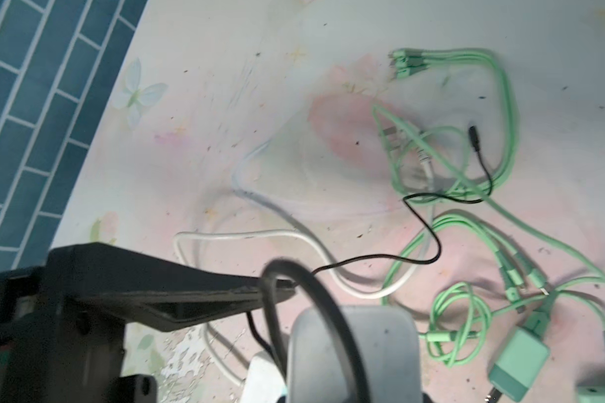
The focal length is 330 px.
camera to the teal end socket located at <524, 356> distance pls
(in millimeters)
250
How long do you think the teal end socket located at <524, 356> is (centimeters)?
4.7
